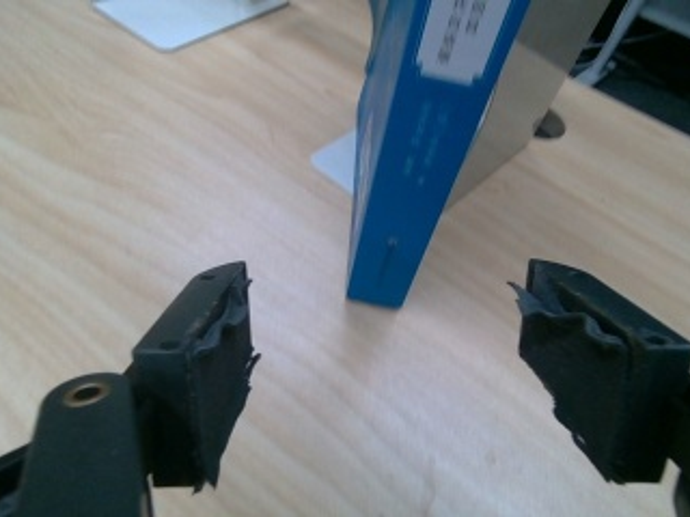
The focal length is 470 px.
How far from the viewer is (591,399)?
0.248 feet

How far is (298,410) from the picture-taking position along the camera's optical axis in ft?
0.639

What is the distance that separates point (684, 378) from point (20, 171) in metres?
0.297

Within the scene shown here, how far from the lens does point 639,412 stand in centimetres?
6.8

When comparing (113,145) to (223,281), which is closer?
(223,281)

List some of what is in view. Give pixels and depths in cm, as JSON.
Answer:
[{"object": "metal bookend", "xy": [525, 87], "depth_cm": 24.1}]

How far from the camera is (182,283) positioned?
0.224 meters

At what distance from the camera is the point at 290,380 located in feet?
0.664

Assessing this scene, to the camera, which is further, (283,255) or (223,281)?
(283,255)

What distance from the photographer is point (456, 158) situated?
6.24 inches

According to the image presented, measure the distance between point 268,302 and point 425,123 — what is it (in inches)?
4.56

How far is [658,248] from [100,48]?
1.295ft

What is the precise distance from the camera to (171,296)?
0.717 feet

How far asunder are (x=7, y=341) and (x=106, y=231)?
67 millimetres

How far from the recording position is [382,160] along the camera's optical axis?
0.537 feet

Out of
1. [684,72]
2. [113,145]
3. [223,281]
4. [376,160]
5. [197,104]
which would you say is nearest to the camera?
[223,281]

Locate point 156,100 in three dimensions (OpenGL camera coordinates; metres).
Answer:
(-0.122, 0.103, -0.303)

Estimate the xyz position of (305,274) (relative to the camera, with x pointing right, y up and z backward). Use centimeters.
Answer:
(-2.0, -0.8, -23.6)
